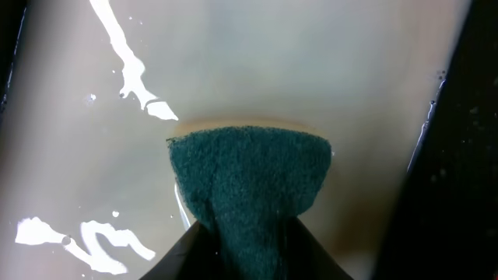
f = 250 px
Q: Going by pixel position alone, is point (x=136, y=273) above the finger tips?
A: no
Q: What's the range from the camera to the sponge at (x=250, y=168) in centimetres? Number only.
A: 8.3
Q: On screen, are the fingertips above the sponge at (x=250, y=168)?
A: no
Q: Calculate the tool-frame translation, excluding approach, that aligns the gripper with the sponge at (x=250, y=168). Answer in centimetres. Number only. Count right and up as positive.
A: [+0.1, +2.7]
